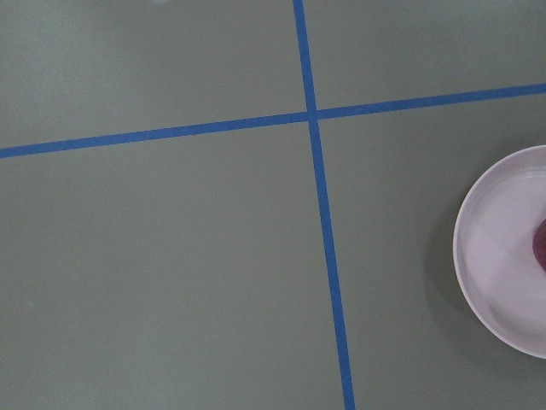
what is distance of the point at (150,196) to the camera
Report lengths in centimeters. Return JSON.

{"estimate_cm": 40.4}

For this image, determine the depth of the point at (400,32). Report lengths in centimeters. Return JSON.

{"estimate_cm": 41.2}

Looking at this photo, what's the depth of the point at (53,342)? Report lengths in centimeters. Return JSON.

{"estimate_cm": 39.5}

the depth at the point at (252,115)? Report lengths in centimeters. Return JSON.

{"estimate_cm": 40.8}

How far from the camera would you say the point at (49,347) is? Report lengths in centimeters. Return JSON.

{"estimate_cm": 39.5}

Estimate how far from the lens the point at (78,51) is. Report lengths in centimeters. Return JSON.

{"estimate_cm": 41.7}

